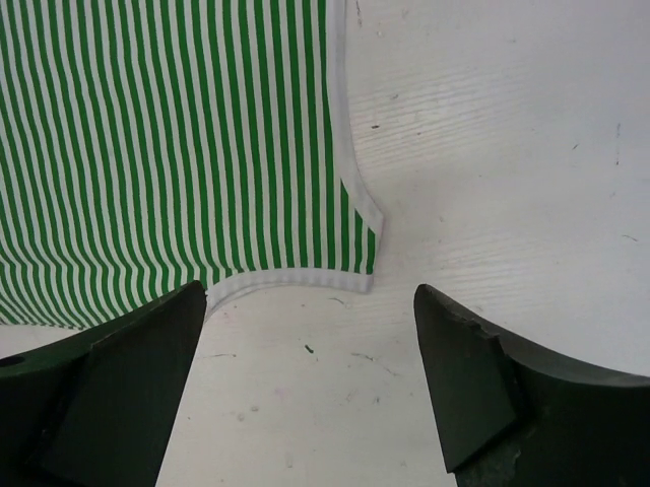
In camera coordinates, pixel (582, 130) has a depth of 9.2 in.
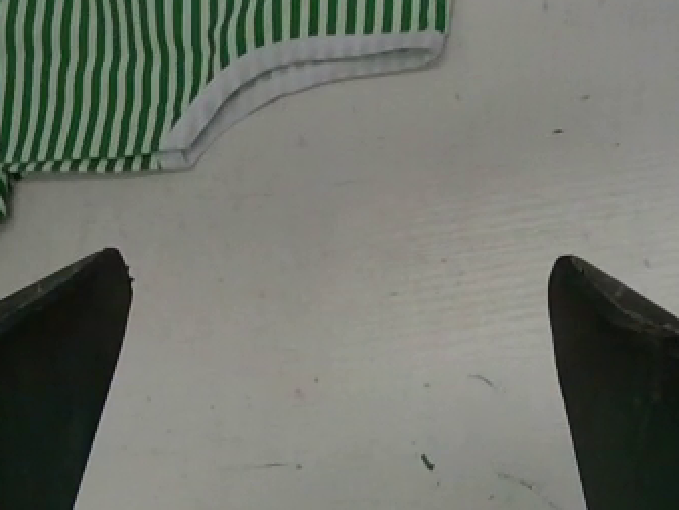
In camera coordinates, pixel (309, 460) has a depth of 15.2 in.
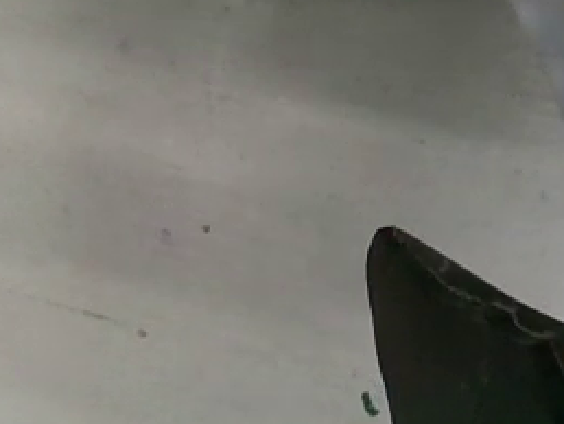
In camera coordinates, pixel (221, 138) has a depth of 7.7 in.
